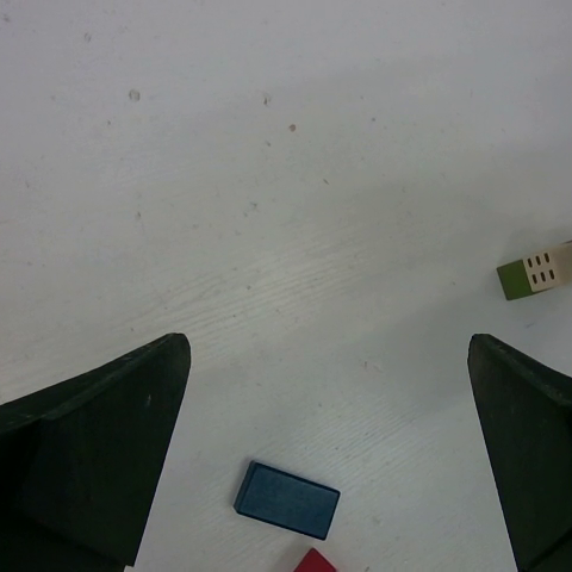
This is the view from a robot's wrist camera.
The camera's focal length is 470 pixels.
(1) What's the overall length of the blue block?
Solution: Approximately 6.1 centimetres.
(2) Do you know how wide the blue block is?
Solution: Approximately 3.0 centimetres.
